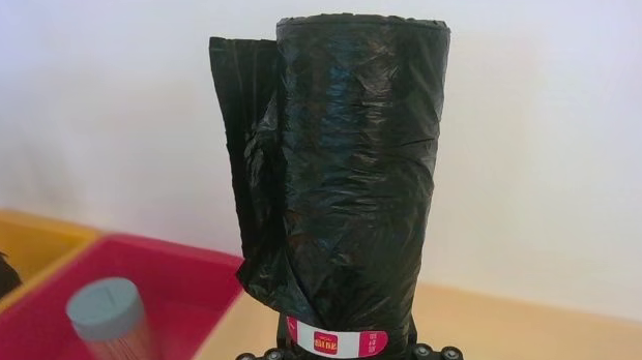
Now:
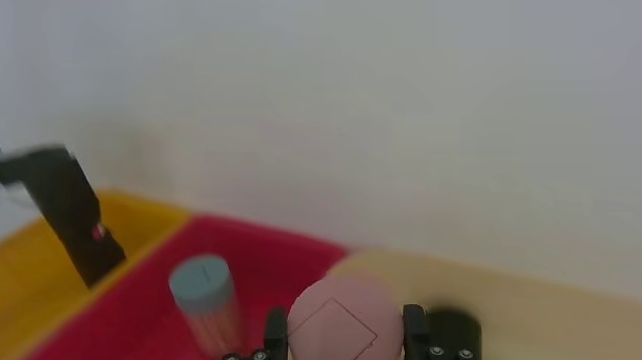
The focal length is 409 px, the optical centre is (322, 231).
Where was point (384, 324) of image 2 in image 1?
moved
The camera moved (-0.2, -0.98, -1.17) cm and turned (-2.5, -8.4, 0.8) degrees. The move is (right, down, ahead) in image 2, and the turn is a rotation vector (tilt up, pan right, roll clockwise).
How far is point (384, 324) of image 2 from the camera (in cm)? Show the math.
Same point in image 1: it moved, so can't triangulate
Estimated depth ≈ 16.1 cm
